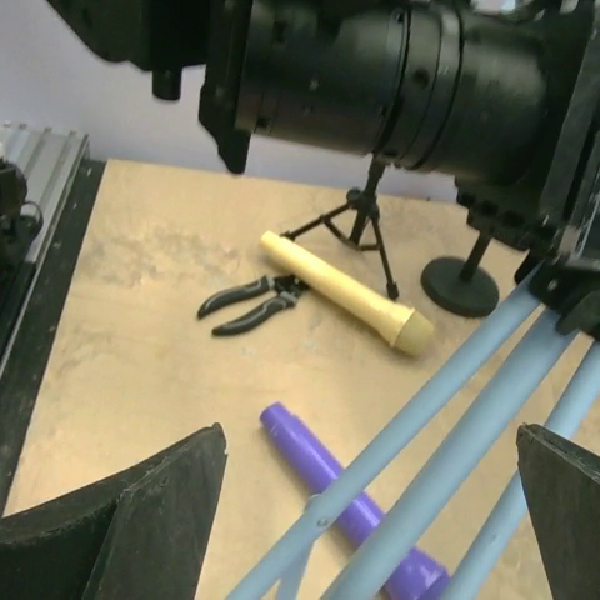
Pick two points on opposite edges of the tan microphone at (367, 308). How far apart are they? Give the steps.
Physical size ~ 22.9 cm
Opposite edges: (265, 251), (428, 342)
Size in pixels = sqrt((428 - 265)**2 + (342 - 251)**2) = 187 px
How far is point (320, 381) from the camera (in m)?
0.564
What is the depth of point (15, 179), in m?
0.465
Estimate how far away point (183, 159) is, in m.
0.791
